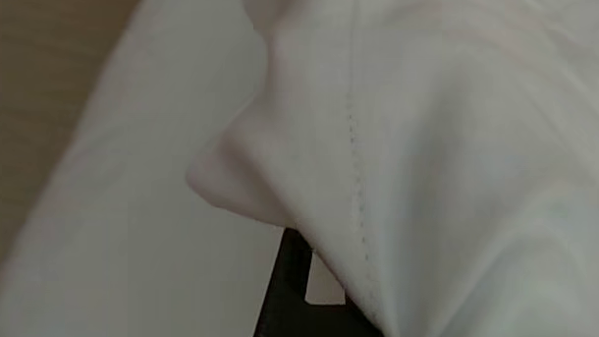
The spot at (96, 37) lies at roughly 1394 millimeters from the camera.
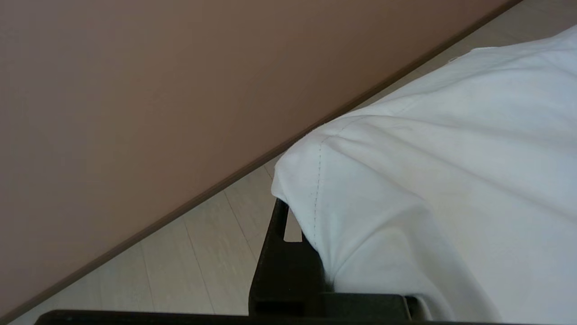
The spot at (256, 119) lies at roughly 1012 millimeters from the camera.
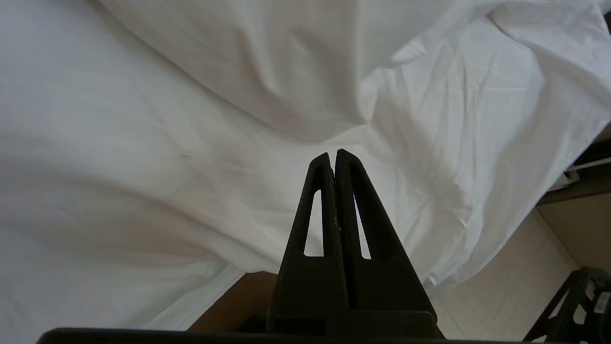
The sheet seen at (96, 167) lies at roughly 135 millimeters from the camera.
